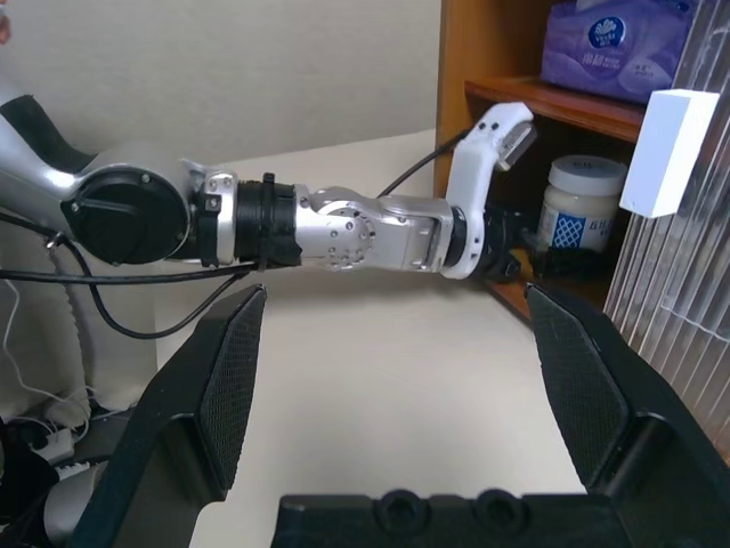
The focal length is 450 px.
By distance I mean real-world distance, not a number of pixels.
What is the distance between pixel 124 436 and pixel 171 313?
1.103 feet

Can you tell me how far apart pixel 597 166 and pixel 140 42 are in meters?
0.860

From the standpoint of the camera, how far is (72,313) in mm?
1017

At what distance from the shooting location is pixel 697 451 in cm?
6.2

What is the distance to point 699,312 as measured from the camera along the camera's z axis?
213 mm

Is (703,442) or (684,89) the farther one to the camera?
(684,89)

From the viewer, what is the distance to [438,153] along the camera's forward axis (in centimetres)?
37.5

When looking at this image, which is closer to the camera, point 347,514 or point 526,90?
point 347,514

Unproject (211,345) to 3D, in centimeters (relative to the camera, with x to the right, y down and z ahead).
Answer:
(-2.7, 1.3, 8.1)

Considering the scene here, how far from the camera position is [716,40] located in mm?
179

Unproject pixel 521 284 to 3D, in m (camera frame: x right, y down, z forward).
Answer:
(0.128, 0.009, 0.352)

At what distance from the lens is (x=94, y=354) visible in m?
1.095

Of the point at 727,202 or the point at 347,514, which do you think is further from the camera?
the point at 727,202

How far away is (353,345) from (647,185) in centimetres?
22.0

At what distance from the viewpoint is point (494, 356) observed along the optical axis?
0.330 m

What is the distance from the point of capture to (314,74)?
0.968m

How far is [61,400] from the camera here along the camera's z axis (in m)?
1.101

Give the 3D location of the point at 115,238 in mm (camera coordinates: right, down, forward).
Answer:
(-137, -20, 251)

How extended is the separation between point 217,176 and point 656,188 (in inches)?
9.31

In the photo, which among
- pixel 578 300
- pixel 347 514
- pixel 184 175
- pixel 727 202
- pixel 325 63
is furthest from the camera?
pixel 325 63

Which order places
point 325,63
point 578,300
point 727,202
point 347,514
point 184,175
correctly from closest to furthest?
point 347,514, point 578,300, point 727,202, point 184,175, point 325,63

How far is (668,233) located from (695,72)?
7.2 centimetres

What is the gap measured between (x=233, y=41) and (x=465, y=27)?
69.9cm
